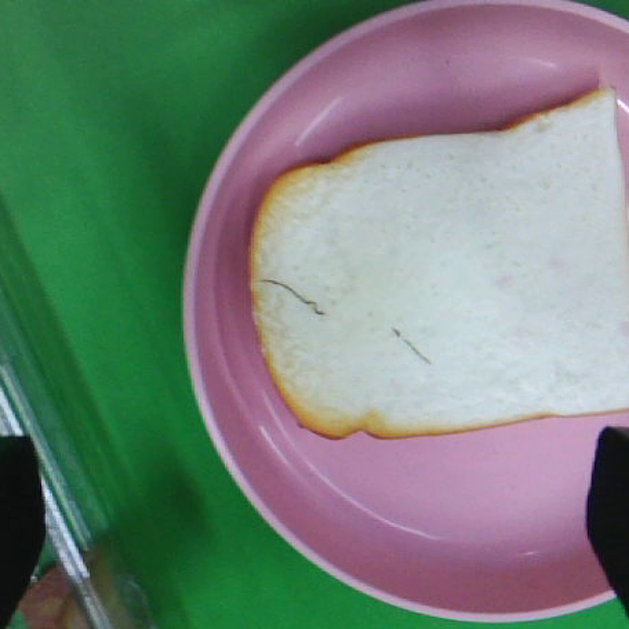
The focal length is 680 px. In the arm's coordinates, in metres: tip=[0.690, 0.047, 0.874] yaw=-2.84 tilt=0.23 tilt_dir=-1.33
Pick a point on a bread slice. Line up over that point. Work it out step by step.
Bread slice: pixel (446, 286)
Going straight down, the gripper lands at: (304, 348)
Offset right in the picture ≈ 0.048 m
Offset up in the picture ≈ 0.023 m
Picture right, in the arm's axes = (cos(yaw), sin(yaw)) = (cos(-2.84), sin(-2.84)) = (-0.955, -0.297)
Picture up, in the arm's axes = (-sin(yaw), cos(yaw)) = (0.297, -0.955)
Move = offset right × picture right + offset up × picture up = 0.048 × (-0.955, -0.297) + 0.023 × (0.297, -0.955) = (-0.039, -0.036) m
New position = tip + move = (0.690, 0.047) + (-0.039, -0.036) = (0.651, 0.011) m
Length of the move = √((-0.039)² + (-0.036)²) = 0.053 m
Lined up to begin with (within 0.02 m)? 0.053 ≥ 0.02, so no
